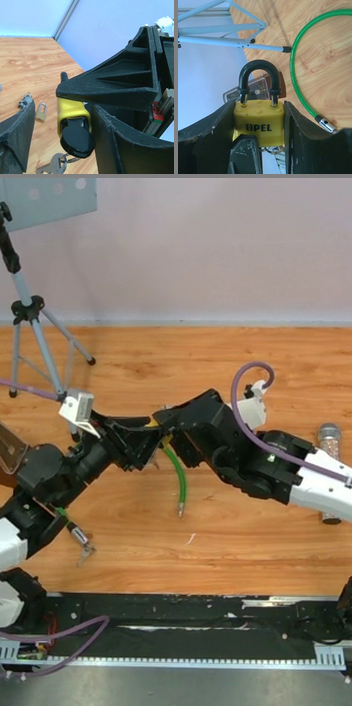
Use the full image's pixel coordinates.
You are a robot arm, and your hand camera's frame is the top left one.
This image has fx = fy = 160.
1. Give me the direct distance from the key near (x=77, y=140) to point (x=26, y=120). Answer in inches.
1.5 in
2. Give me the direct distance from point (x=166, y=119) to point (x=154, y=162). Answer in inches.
3.6 in
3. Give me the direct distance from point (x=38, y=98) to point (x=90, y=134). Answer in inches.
17.2 in
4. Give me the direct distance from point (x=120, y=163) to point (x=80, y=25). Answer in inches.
34.5 in
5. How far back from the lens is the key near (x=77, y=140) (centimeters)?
9.7 cm
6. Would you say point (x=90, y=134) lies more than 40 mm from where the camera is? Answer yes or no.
yes
